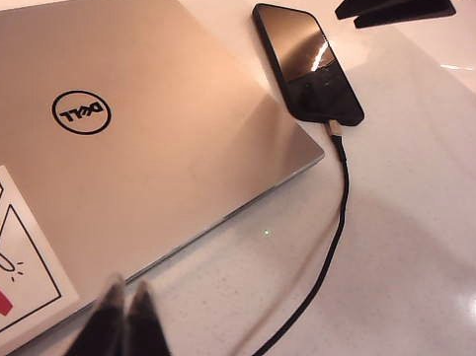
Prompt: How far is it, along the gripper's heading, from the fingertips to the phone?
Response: Estimated 36.3 centimetres.

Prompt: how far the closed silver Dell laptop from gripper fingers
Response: 21.8 centimetres away.

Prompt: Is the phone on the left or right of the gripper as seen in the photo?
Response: I'd say right.

